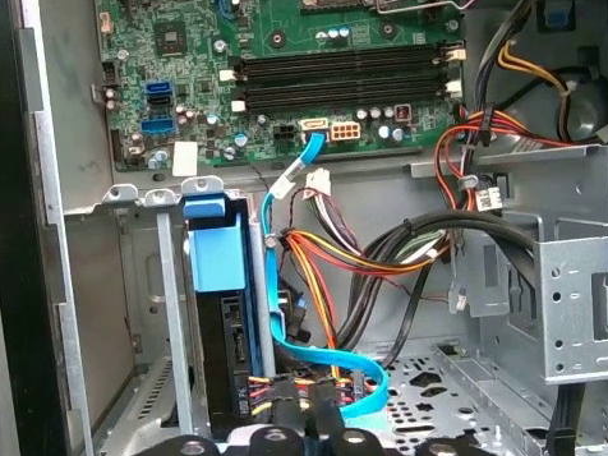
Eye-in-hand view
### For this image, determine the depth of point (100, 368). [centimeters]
27.6cm

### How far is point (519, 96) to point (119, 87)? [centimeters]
28.0cm

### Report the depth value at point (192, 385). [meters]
0.223m

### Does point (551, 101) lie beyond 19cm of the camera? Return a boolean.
true

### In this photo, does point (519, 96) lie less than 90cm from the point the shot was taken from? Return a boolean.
true

